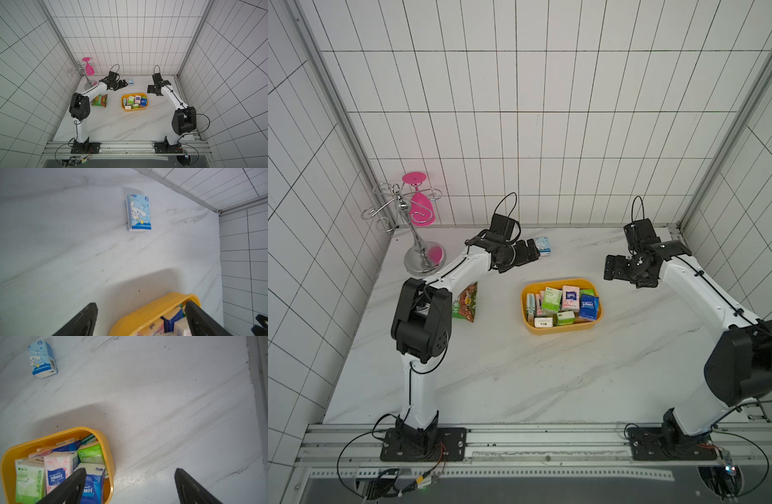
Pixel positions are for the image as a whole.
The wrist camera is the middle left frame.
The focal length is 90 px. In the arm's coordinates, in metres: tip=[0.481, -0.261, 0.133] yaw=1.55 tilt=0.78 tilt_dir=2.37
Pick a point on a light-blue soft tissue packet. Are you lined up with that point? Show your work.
Light-blue soft tissue packet: at (139, 212)
Spot straight below the gripper: (108, 283)
Gap right in the picture ≈ 0.054 m
Gap up in the picture ≈ 0.136 m
Picture right, in the arm's axes = (cos(yaw), sin(yaw)) = (cos(1.55), sin(1.55)) = (0.021, 1.000)
Picture up, in the arm's axes = (-sin(yaw), cos(yaw)) = (-1.000, 0.021)
Move = gap right · picture right + gap up · picture up = 0.054 · (0.021, 1.000) + 0.136 · (-1.000, 0.021) = (-0.135, 0.057) m
New position = tip + move = (0.481, -0.261) + (-0.135, 0.057) = (0.346, -0.204) m
Length of the move = √((-0.135)² + 0.057²) = 0.147 m
Lined up (within 0.02 m)? 0.147 ≥ 0.02, so no
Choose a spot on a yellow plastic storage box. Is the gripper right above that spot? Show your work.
Yellow plastic storage box: at (150, 311)
Spot straight below the gripper: (108, 283)
Gap right in the picture ≈ 0.078 m
Gap up in the picture ≈ -0.056 m
Picture right, in the arm's axes = (cos(yaw), sin(yaw)) = (cos(1.55), sin(1.55)) = (0.021, 1.000)
Picture up, in the arm's axes = (-sin(yaw), cos(yaw)) = (-1.000, 0.021)
Move = gap right · picture right + gap up · picture up = 0.078 · (0.021, 1.000) + (-0.056) · (-1.000, 0.021) = (0.058, 0.077) m
New position = tip + move = (0.481, -0.261) + (0.058, 0.077) = (0.539, -0.184) m
Length of the move = √(0.058² + 0.077²) = 0.096 m
Lined up (within 0.02 m)? 0.096 ≥ 0.02, so no
